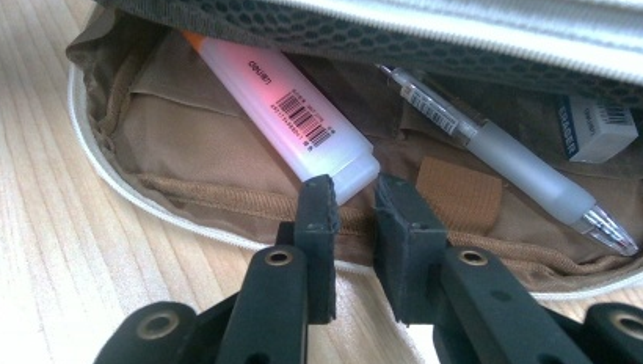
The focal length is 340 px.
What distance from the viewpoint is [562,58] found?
0.067 m

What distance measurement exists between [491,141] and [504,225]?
0.027 meters

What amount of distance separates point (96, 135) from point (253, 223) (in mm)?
69

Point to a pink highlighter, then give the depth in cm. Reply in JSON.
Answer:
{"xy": [295, 124], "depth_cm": 10.3}

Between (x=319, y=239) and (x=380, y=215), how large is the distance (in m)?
0.023

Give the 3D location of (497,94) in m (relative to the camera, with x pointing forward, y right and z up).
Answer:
(0.130, 0.068, 0.034)

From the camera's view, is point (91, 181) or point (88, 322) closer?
point (88, 322)

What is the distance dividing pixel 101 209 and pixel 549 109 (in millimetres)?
173

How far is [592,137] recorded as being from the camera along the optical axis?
0.357 feet

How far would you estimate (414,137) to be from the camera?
12.3cm

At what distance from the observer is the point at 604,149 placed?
11.1 cm

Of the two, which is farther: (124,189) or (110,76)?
(110,76)

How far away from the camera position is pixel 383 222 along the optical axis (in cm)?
8.5

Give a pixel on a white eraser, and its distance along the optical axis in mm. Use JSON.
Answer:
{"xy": [598, 124], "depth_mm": 107}

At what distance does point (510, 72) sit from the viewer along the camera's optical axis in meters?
0.084

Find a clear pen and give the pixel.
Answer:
(501, 152)

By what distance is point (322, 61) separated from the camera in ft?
0.462

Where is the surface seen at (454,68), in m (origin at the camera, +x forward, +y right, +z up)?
(0.089, 0.035, 0.030)

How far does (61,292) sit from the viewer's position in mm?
114
